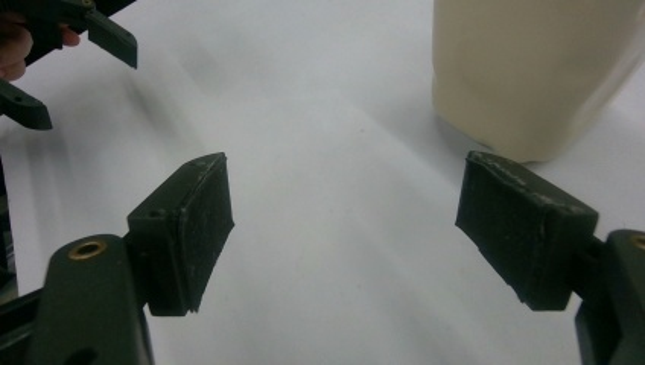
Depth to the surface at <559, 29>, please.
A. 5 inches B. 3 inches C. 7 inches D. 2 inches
A
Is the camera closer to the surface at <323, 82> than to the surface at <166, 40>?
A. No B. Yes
B
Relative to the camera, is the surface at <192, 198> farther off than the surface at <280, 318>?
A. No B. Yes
A
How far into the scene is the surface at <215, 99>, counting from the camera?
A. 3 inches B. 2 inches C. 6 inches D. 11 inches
D
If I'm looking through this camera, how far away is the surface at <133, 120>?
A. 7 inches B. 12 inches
B
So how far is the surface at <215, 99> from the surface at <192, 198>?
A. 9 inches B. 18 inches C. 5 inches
A
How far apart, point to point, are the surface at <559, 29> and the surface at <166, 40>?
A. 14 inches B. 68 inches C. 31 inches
A
